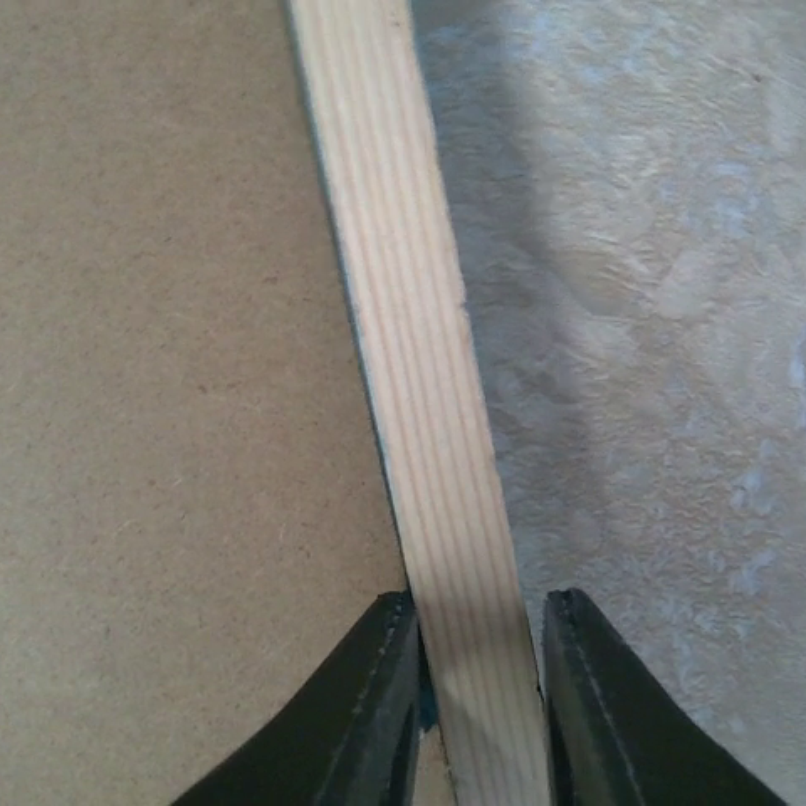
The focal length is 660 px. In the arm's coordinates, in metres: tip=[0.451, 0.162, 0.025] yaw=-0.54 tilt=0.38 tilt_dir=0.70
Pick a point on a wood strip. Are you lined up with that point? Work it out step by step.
Wood strip: at (353, 42)
Going straight down, the gripper lands at: (483, 628)
Offset right in the image ≈ -0.017 m
Offset up in the image ≈ 0.079 m
Image right, in the arm's axes = (cos(yaw), sin(yaw)) = (cos(-0.54), sin(-0.54)) = (0.858, -0.514)
Image up, in the arm's axes = (-sin(yaw), cos(yaw)) = (0.514, 0.858)
Move = offset right × image right + offset up × image up = -0.017 × (0.858, -0.514) + 0.079 × (0.514, 0.858) = (0.026, 0.077) m
New position = tip + move = (0.451, 0.162) + (0.026, 0.077) = (0.477, 0.239) m
Distance to move = √(0.026² + 0.077²) = 0.081 m
Lined up (within 0.02 m)? 0.081 ≥ 0.02, so no
